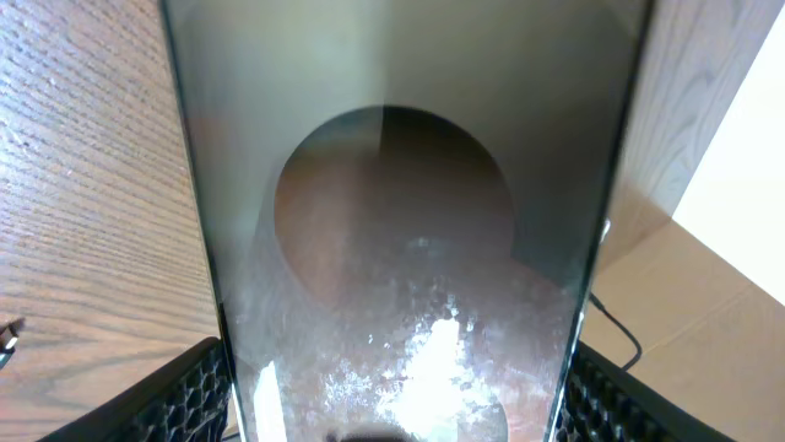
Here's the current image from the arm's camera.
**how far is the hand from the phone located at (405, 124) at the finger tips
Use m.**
0.056 meters

